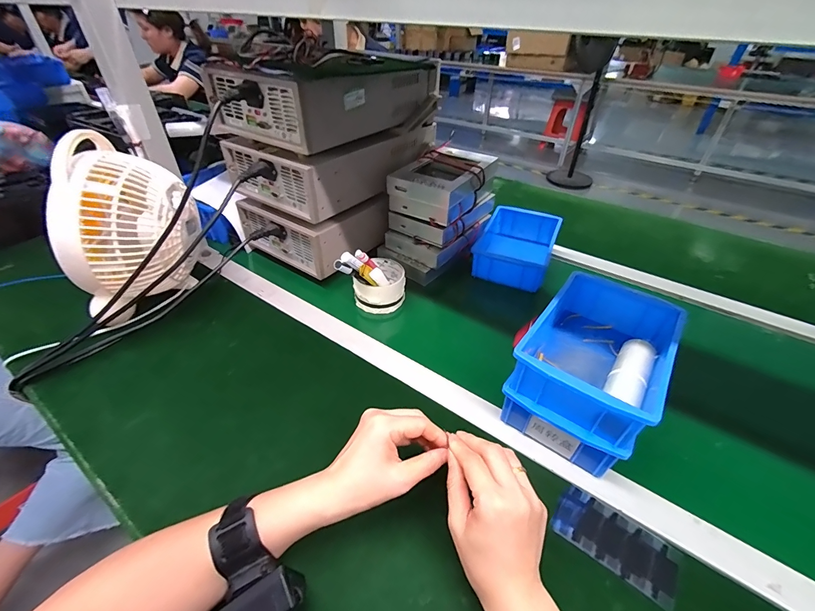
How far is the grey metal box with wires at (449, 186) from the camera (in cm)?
66.4
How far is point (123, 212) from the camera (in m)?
0.475
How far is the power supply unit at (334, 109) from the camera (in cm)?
61.3
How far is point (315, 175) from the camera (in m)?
0.635
